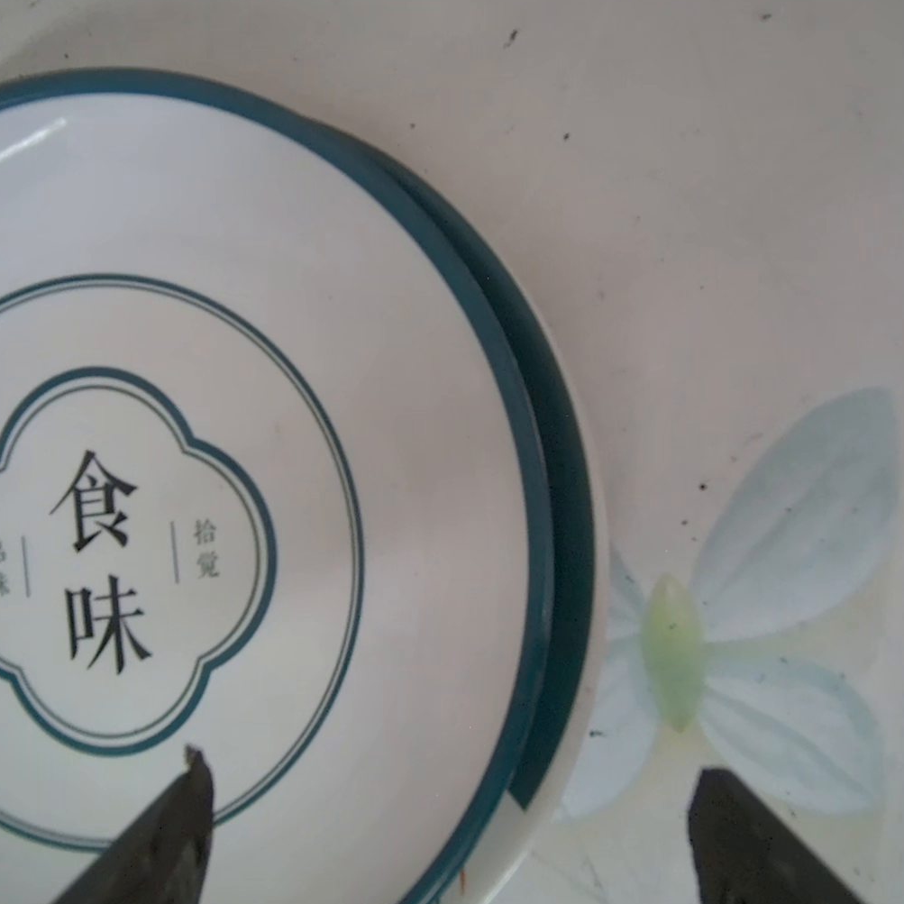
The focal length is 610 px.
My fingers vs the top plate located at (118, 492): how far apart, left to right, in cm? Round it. left 7 cm
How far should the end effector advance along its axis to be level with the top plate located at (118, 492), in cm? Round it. about 5 cm
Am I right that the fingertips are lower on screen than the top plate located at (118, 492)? yes
